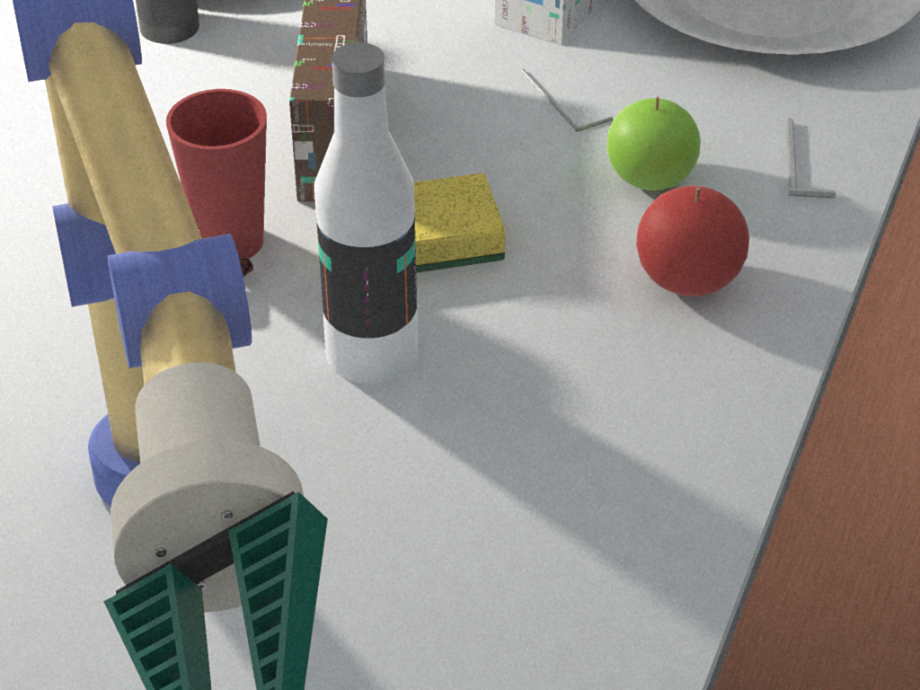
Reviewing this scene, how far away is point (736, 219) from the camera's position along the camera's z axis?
48.97 inches

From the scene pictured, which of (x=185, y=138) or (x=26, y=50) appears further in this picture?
(x=185, y=138)

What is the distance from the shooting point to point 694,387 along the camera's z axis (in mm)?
1215

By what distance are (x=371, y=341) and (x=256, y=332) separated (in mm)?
99

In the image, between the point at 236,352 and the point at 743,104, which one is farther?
the point at 743,104

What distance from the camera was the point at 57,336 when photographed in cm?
125.1

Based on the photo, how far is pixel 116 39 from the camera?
975 mm

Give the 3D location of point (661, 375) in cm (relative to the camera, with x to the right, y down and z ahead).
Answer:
(13.0, 1.9, 122.4)

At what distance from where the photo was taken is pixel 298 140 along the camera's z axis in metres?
1.314

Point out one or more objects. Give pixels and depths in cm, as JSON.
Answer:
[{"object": "cup", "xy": [222, 171], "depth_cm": 123.9}]

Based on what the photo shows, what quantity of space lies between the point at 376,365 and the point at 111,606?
425 mm

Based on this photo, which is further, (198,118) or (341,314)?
(198,118)

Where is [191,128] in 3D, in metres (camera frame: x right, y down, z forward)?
(-0.180, -0.146, 1.277)

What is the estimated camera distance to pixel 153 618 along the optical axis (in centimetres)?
80.1

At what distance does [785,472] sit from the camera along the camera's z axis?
3.815 ft

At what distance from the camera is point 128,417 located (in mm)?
1096

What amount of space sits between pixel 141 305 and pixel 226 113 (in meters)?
0.408

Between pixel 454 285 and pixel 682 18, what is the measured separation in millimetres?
350
